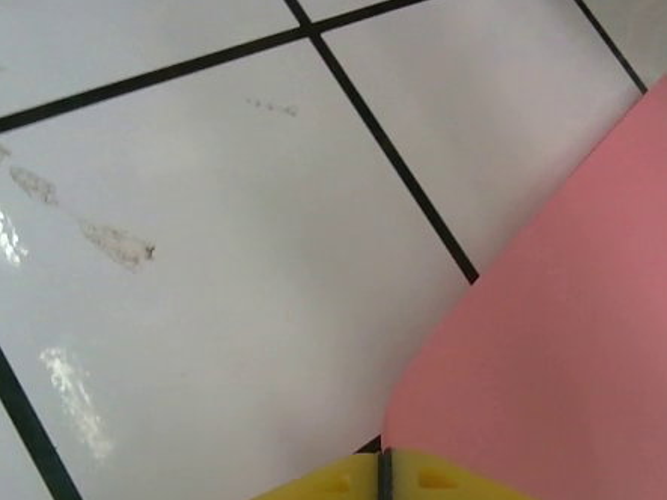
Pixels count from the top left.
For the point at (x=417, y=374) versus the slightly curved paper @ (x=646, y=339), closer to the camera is the point at (x=417, y=374).
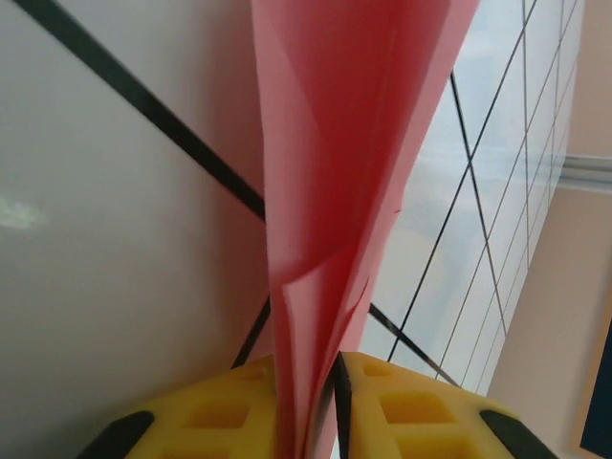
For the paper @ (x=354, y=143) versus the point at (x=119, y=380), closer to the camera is the point at (x=119, y=380).
